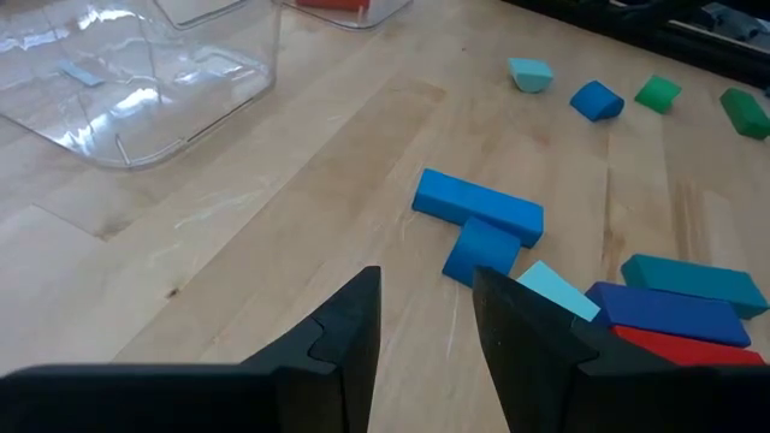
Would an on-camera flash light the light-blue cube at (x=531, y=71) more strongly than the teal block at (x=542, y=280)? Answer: No.
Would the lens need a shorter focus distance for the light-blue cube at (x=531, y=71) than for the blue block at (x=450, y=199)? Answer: No.
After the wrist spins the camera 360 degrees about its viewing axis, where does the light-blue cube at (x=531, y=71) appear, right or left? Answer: Right.
